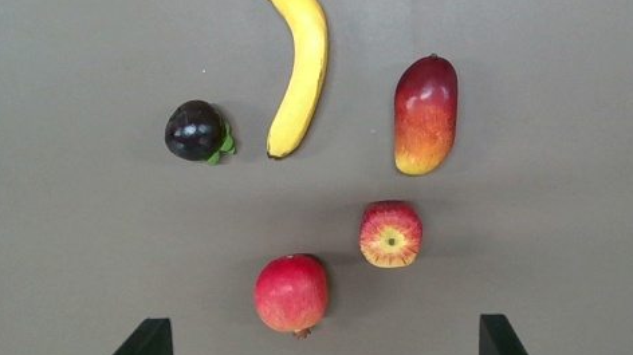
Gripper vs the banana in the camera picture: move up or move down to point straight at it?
up
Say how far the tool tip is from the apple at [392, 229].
around 352 mm
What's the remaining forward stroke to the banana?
around 366 mm
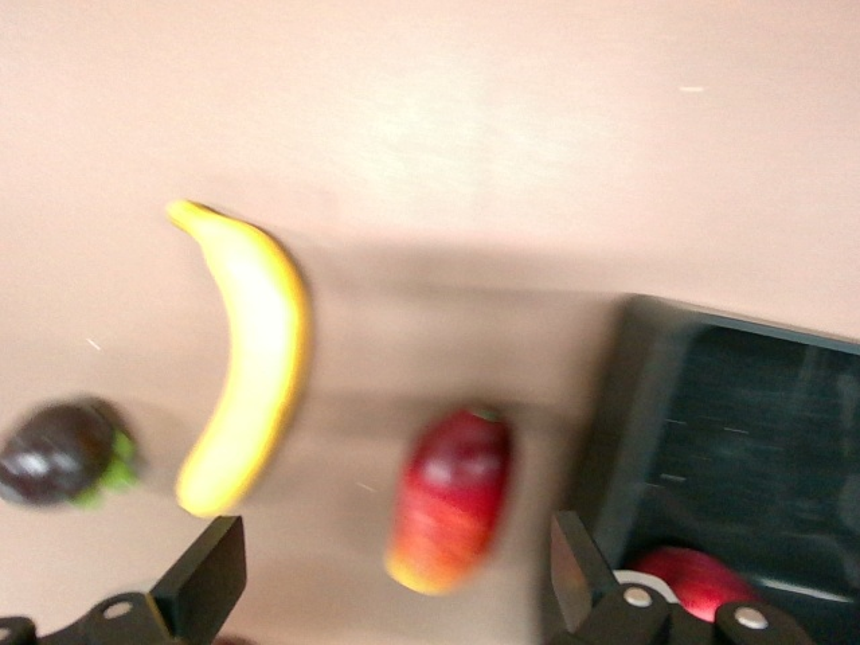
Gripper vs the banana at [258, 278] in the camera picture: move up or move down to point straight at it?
up
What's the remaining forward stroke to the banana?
around 123 mm
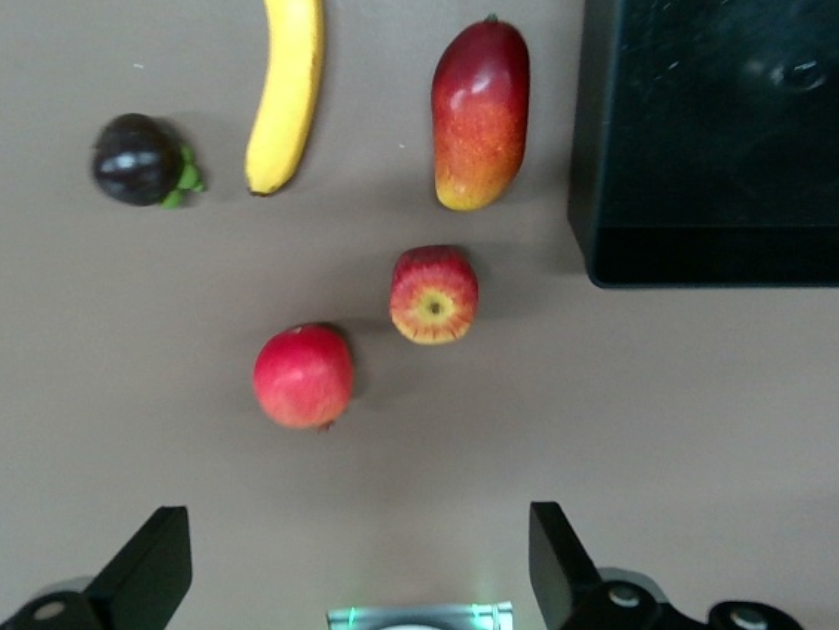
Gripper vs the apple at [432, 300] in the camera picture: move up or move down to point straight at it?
up
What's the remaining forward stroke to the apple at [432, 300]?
around 239 mm
